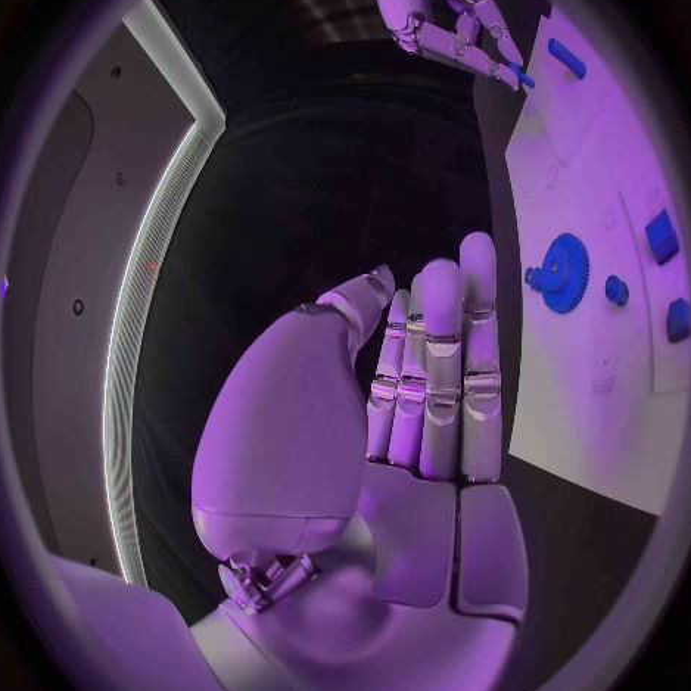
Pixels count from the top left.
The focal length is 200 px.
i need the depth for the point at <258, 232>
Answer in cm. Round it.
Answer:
The depth is 75 cm.
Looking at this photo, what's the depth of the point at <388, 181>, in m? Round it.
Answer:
0.65 m from the camera.
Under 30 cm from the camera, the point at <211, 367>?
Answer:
no
